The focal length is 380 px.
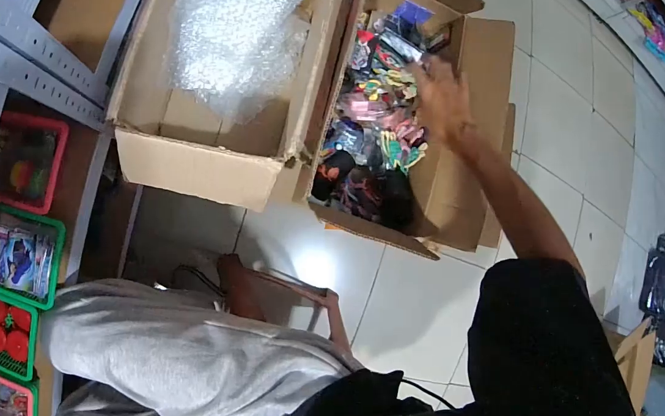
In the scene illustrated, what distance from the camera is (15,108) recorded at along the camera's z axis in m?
0.380

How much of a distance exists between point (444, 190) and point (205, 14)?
0.435m

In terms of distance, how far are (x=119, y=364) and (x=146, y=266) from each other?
505mm

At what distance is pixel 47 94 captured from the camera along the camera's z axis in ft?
0.937

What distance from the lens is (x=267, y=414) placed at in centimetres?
38.8

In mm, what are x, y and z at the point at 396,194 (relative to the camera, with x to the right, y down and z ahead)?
(103, -23, 601)

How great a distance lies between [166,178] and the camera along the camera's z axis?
1.446ft

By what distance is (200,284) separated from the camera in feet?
2.925

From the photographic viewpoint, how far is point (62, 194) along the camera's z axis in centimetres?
42.7

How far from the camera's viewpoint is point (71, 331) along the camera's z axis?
37.2cm

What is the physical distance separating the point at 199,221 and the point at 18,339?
53.0cm

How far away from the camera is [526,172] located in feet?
3.899

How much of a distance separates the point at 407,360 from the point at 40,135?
1056 mm

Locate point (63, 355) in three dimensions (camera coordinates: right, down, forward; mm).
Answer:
(-340, 185, 365)

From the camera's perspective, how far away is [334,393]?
0.385 meters

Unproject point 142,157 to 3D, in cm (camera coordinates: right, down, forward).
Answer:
(-22.6, -6.6, 41.1)
